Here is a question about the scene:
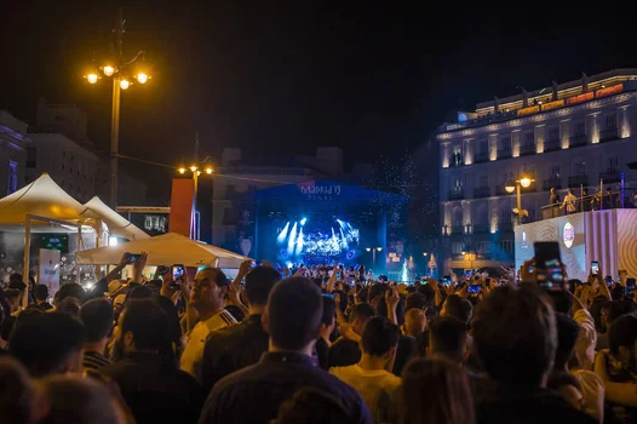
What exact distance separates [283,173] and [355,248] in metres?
20.1

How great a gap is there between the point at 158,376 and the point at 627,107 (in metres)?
50.3

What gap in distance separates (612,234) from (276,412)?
2162 centimetres

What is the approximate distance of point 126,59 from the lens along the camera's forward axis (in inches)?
606

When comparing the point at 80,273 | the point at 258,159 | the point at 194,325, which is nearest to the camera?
the point at 194,325

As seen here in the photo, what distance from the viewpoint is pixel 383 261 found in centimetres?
5002

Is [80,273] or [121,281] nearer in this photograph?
[121,281]

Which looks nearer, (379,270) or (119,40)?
(119,40)

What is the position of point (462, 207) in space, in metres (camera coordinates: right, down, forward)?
(11.59, -0.35, 60.41)

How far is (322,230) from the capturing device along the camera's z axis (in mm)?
50797

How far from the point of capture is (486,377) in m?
3.12

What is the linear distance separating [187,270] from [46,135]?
40.7 m

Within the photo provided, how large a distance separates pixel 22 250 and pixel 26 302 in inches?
329

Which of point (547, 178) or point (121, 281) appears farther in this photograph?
point (547, 178)

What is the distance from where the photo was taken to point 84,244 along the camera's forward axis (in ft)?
60.6

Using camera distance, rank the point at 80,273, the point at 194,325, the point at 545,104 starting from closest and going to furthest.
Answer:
the point at 194,325 → the point at 80,273 → the point at 545,104

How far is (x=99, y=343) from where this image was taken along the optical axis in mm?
4531

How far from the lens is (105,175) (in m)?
63.9

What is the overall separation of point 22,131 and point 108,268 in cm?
3486

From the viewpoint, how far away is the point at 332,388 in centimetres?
331

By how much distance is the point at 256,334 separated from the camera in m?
4.98

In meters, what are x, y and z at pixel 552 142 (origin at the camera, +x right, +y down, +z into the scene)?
(17.05, -5.07, 54.52)

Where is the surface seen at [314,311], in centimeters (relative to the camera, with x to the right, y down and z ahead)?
(-2, 48, 358)
